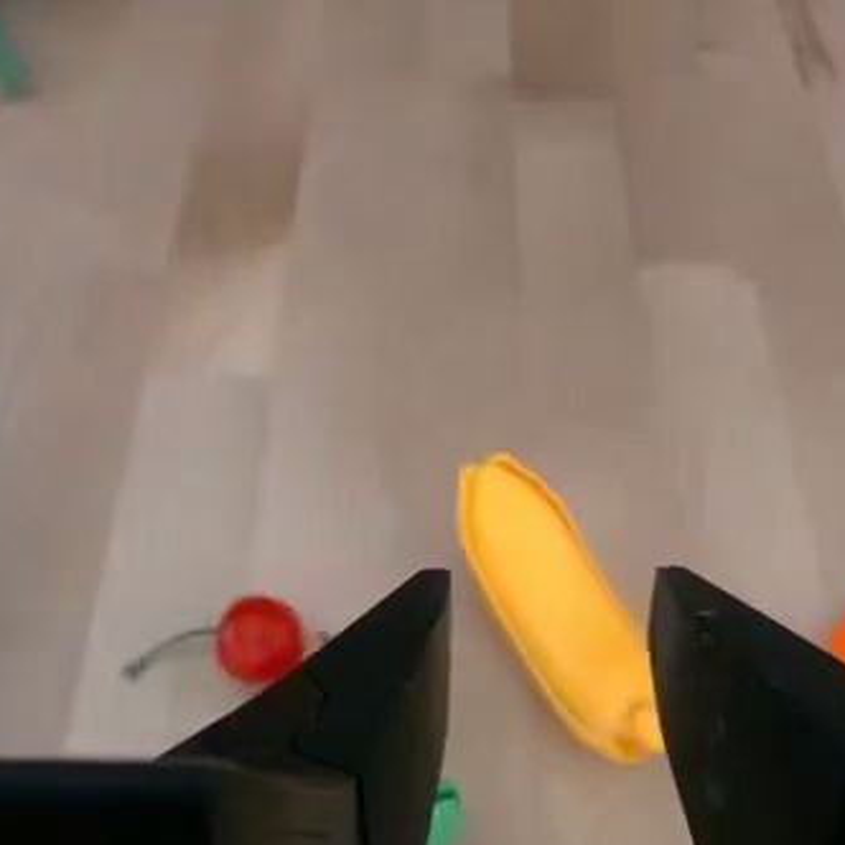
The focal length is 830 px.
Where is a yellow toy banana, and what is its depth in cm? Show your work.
Location: (563, 619)
Endpoints: (473, 466), (646, 754)
Span in pixels = sqrt((646 - 473)^2 + (754 - 466)^2) = 336 px
Actual span ≈ 9.1 cm
Depth = focal length * actual span / span in pixels = 830 * 9.1 / 336 = 22.5 cm
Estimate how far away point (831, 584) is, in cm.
26.6
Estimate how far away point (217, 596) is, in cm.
25.7
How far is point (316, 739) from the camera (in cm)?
6.2
